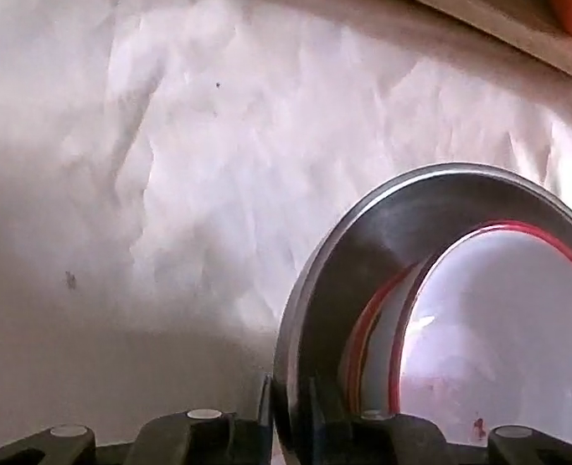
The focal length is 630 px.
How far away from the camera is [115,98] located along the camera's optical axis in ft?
0.814

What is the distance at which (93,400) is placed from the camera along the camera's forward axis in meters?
0.207

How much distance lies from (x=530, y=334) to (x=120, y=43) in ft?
0.654

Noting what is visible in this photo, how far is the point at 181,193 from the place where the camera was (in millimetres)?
246

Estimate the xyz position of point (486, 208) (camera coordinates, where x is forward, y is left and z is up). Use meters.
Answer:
(0.169, -0.056, 0.007)

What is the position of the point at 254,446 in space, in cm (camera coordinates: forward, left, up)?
(10.3, 0.5, -3.6)

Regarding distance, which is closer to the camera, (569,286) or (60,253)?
(569,286)

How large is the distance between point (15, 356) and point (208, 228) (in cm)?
8.9

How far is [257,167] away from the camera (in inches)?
10.31

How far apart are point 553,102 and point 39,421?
0.989ft

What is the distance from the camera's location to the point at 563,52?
0.890 ft

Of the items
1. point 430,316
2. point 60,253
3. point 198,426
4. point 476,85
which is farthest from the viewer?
point 476,85

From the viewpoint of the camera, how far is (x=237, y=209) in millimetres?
253

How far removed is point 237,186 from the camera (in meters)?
0.256

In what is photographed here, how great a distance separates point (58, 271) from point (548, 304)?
0.540ft

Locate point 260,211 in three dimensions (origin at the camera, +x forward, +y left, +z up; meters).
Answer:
(0.256, 0.011, 0.009)

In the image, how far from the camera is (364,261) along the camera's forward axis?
0.153 meters

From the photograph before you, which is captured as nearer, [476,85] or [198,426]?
[198,426]

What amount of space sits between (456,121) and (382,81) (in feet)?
0.142

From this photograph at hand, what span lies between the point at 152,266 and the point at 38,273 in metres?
0.043

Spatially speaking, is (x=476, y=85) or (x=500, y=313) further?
(x=476, y=85)

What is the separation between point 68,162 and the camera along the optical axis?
23.2 cm

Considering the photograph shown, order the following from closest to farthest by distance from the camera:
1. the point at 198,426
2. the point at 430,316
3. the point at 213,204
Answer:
1. the point at 198,426
2. the point at 430,316
3. the point at 213,204
